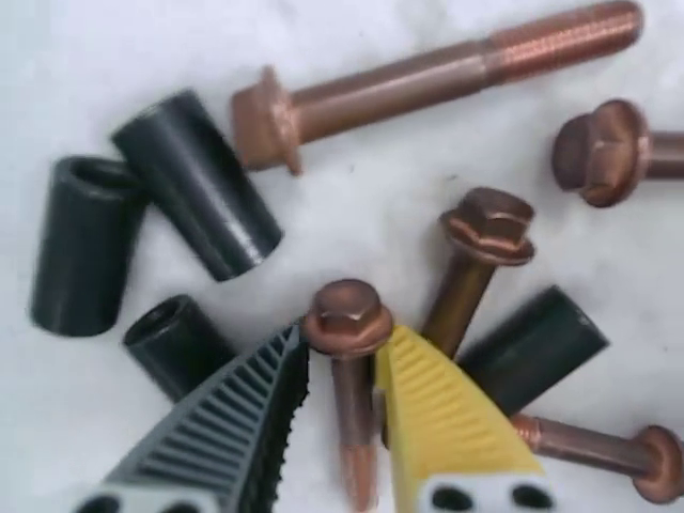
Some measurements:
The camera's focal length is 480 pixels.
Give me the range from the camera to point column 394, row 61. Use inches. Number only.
3.7

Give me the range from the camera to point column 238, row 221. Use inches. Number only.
3.9

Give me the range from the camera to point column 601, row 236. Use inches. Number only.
4.6

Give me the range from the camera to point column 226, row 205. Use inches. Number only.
3.9

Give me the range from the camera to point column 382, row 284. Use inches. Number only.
4.8

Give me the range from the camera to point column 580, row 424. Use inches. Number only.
5.4

